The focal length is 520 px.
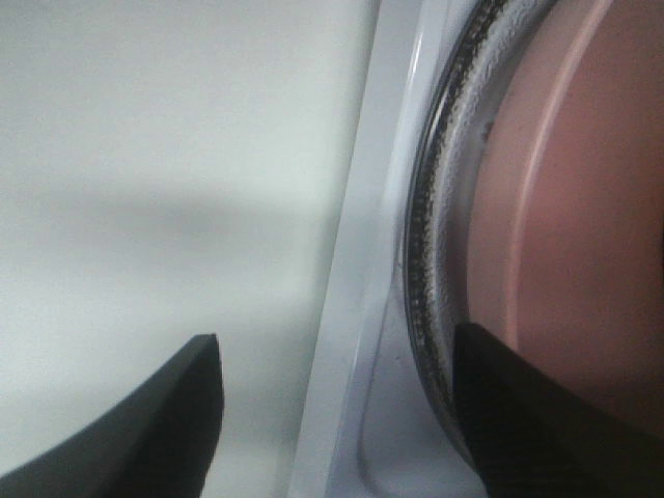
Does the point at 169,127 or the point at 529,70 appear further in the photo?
the point at 169,127

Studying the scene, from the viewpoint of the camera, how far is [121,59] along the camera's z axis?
0.512 ft

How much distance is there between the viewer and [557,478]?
7.5 centimetres

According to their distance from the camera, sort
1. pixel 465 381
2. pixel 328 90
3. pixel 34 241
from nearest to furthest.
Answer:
pixel 465 381, pixel 34 241, pixel 328 90

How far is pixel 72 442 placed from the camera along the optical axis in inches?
3.02

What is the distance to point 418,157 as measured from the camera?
0.14 meters

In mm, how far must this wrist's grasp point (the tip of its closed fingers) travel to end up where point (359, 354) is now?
36

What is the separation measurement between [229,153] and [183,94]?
23 millimetres

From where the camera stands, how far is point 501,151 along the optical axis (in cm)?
12.6

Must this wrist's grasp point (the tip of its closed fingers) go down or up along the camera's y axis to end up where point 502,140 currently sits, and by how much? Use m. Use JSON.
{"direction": "up", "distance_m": 0.053}

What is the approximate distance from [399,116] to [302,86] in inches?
1.87

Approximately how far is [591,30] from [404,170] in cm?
5.5

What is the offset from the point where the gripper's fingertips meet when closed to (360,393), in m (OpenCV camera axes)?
(0.009, 0.018, 0.038)

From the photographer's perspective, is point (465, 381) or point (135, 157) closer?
point (465, 381)

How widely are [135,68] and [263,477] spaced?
157mm

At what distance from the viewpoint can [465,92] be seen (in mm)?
139

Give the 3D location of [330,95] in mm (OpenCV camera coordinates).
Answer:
(0, -47, 182)

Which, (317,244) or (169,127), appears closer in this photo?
(169,127)

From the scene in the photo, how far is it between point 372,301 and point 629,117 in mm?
96

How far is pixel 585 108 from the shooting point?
0.15 meters

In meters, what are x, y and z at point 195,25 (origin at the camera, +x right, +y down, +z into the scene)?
(-0.042, -0.063, 0.162)

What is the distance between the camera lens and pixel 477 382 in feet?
0.35

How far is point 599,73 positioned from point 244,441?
0.17 meters

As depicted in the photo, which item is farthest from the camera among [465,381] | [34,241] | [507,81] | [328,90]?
[328,90]

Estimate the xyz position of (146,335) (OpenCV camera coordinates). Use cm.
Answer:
(-6.2, 3.6, 17.6)

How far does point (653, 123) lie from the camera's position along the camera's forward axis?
0.16 meters

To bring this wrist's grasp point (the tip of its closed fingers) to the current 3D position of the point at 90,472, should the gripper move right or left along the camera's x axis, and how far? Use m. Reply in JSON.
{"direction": "left", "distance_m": 0.031}
